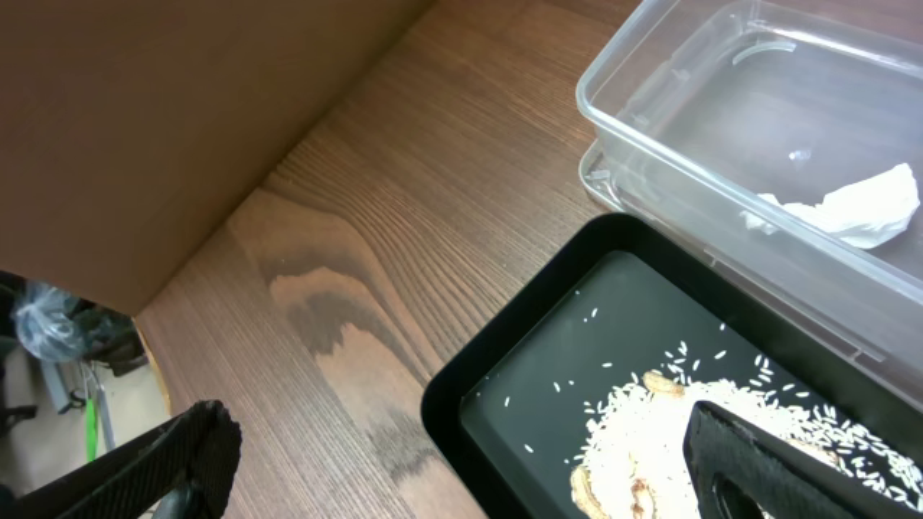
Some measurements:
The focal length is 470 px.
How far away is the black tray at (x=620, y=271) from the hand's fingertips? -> 9.9 inches.
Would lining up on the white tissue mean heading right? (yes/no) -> Yes.
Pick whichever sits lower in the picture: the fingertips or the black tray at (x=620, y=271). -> The fingertips.
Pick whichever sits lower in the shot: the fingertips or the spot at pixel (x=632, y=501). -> The spot at pixel (x=632, y=501).
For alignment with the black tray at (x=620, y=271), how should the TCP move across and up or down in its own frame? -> 4.3 inches right and 3.0 inches down.
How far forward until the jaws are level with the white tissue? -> 6.5 inches.
